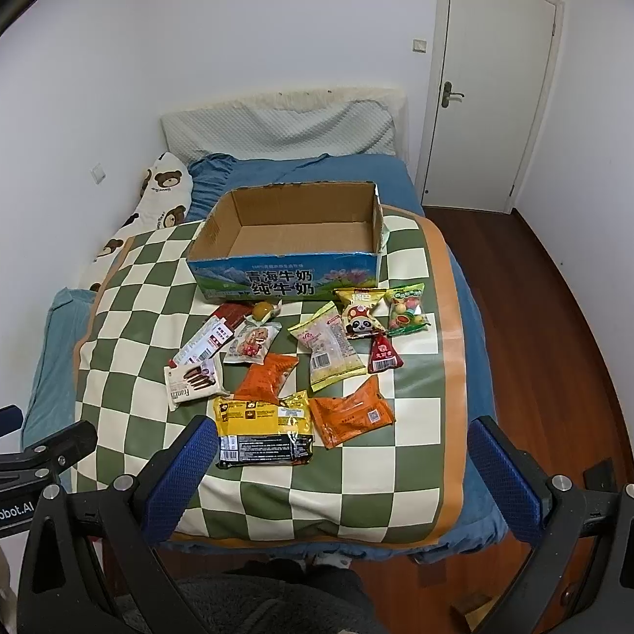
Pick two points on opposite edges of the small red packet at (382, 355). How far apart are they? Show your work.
Physical size ≈ 5.8 cm
Endpoints: (378, 334), (386, 369)
Size in pixels = √((386 − 378)² + (369 − 334)²) = 36 px
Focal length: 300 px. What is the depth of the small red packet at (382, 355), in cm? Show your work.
Distance from the camera = focal length × physical size ÷ size in pixels = 300 × 5.8 ÷ 36 = 48.3 cm
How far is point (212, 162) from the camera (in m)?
1.649
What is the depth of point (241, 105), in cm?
145.6
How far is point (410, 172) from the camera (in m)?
2.017
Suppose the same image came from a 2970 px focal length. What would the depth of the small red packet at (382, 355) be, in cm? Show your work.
Distance from the camera = focal length × physical size ÷ size in pixels = 2970 × 5.8 ÷ 36 = 478.5 cm
